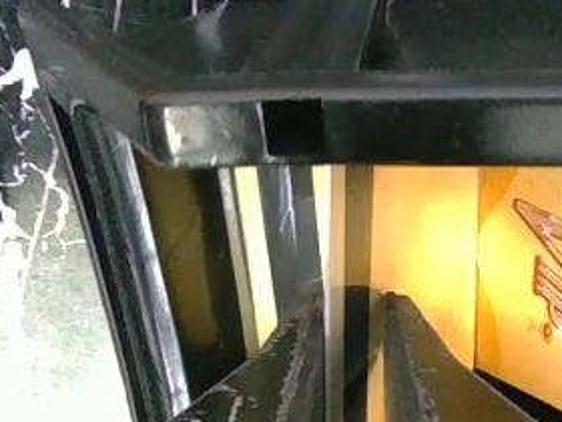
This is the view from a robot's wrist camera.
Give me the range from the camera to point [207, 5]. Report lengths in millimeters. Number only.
165
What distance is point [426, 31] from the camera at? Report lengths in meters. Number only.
0.131
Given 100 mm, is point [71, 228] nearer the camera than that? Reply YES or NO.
NO
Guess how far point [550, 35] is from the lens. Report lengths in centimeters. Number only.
12.4
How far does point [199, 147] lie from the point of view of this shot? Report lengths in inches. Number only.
3.5
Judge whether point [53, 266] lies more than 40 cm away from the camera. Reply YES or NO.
NO
